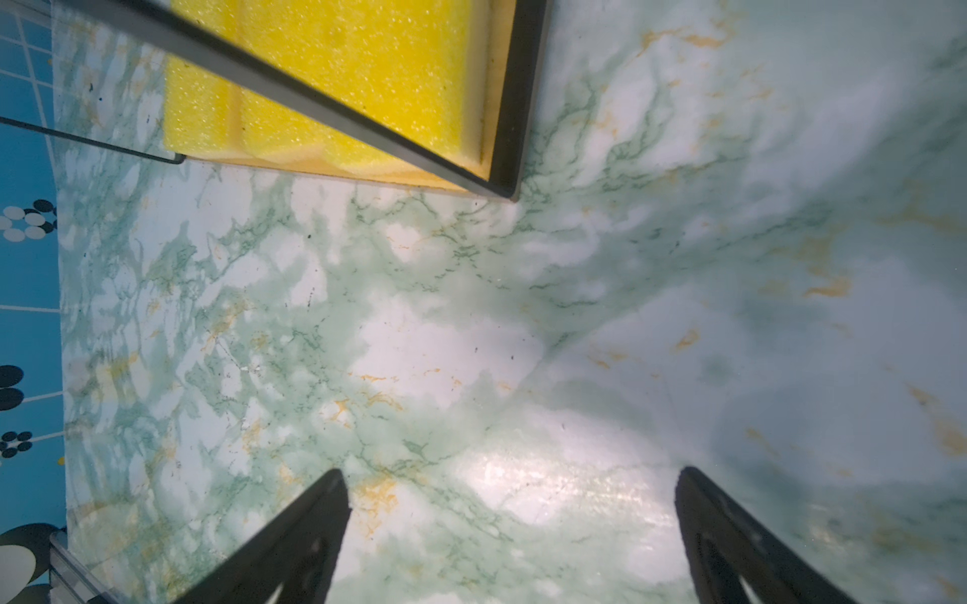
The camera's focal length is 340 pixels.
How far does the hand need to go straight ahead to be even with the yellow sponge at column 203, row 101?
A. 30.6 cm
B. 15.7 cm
B.
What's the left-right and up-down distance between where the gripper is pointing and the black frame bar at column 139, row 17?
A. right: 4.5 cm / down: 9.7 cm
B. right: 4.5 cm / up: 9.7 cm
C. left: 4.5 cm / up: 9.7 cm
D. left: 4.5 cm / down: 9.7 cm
C.
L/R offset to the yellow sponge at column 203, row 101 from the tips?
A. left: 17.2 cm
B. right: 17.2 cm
A.
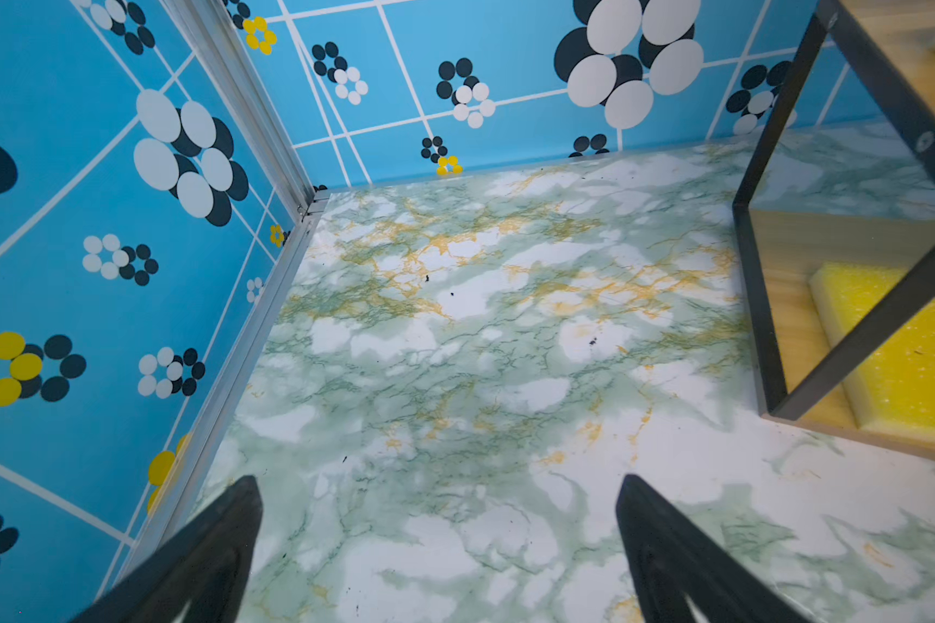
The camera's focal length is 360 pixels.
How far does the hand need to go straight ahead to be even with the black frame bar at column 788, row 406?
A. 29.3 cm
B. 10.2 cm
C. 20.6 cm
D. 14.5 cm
B.
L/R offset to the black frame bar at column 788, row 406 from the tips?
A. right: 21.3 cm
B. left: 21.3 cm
A.
